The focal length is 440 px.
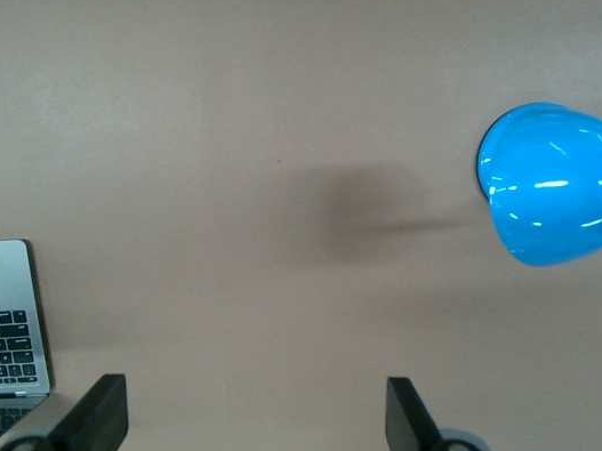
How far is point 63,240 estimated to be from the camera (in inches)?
21.76

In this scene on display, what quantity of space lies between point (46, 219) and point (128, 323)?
168 millimetres

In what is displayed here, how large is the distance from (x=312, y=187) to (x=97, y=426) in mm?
439

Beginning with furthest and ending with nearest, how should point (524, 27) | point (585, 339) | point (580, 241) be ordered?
1. point (585, 339)
2. point (524, 27)
3. point (580, 241)

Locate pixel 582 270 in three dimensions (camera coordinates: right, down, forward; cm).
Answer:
(35.6, 5.6, 56.6)

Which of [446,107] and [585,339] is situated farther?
[585,339]

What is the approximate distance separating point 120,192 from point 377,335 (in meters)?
0.374

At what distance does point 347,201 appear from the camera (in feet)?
1.800

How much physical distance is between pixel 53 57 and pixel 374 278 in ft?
1.562

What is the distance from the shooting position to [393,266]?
56.2cm

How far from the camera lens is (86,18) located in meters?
0.513

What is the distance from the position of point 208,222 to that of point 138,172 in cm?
10.5

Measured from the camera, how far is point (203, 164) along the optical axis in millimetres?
540

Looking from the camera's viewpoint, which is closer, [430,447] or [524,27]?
[430,447]

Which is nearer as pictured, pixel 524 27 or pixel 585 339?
pixel 524 27

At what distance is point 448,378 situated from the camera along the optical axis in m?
0.586

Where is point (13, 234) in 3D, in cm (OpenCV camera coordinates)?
(-36.8, 1.2, 55.1)

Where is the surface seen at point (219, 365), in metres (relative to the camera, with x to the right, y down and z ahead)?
(-0.107, 0.186, 0.581)

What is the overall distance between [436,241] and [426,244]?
13mm

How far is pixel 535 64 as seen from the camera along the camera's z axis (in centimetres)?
52.6

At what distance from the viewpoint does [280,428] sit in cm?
59.6

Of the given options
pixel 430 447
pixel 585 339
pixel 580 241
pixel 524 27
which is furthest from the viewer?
pixel 585 339

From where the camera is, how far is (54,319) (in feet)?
1.867
